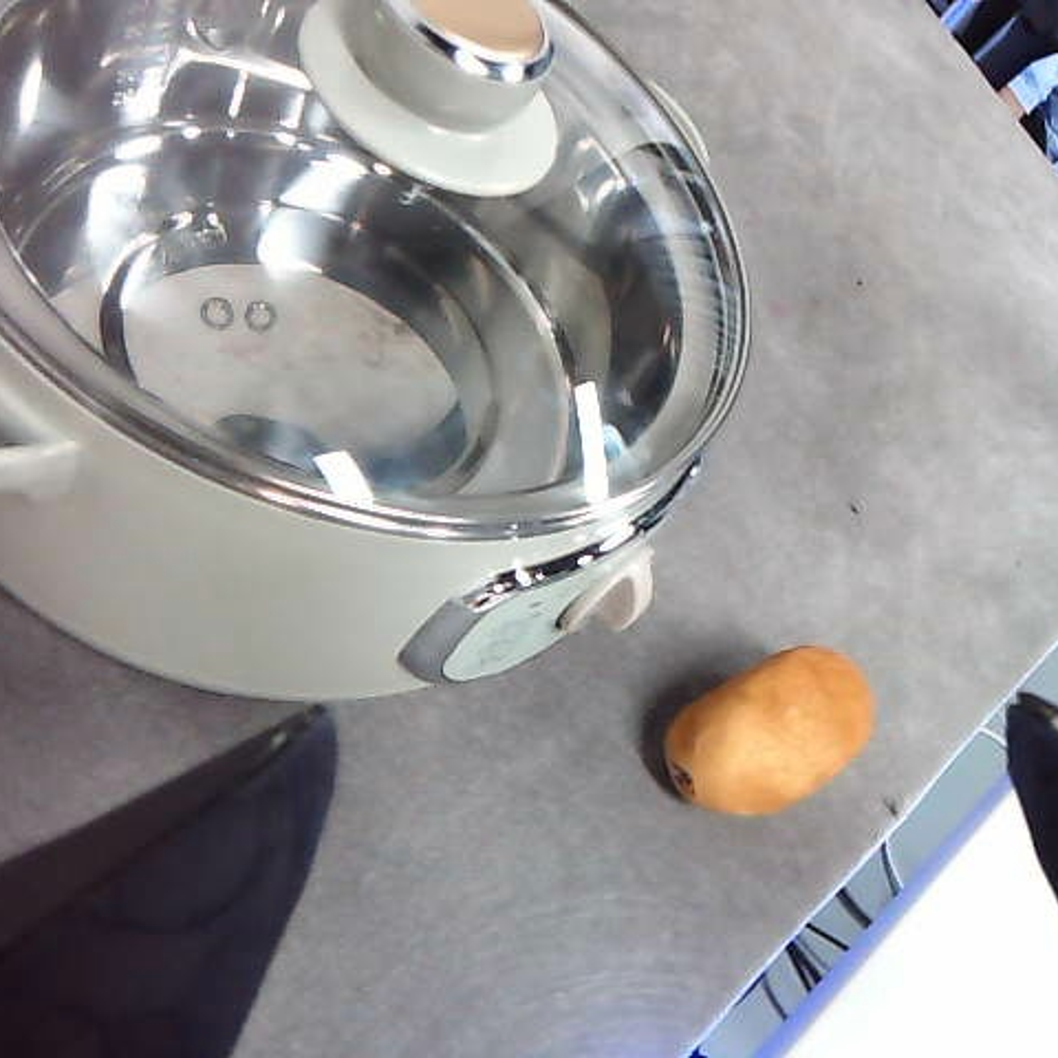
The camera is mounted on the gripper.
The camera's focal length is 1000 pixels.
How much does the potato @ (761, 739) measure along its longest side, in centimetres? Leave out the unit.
9.3
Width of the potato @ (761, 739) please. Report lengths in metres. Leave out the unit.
0.055
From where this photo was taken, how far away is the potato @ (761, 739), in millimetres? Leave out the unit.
394
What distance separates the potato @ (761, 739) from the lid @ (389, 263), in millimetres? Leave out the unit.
241
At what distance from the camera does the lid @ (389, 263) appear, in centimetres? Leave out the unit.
40.3
